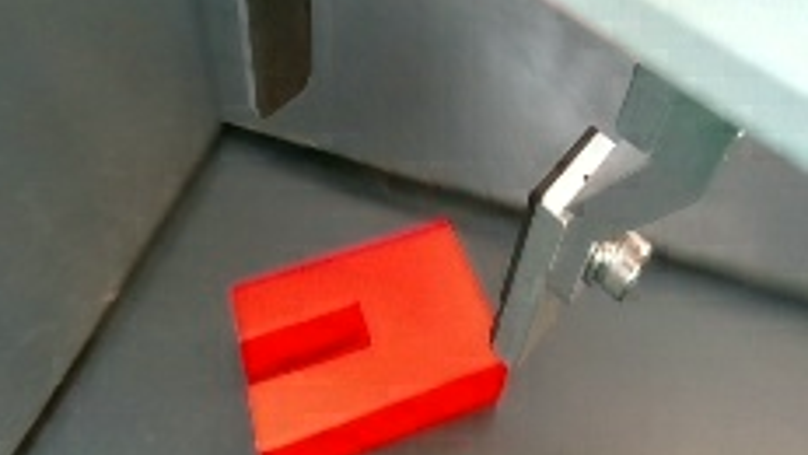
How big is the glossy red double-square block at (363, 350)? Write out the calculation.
Real size ~ 9.9 cm
Edge pixels: (249, 388), (488, 309)
Size in pixels = sqrt((488 - 249)**2 + (388 - 309)**2) = 252 px
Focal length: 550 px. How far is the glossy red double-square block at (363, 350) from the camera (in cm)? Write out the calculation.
Depth = focal length * real size / size in pixels = 550 * 9.9 / 252 = 21.6 cm
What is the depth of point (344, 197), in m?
0.30
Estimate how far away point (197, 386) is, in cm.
23.8
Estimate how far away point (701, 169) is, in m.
0.09
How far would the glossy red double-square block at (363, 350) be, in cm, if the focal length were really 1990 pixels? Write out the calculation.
Depth = focal length * real size / size in pixels = 1990 * 9.9 / 252 = 78.2 cm
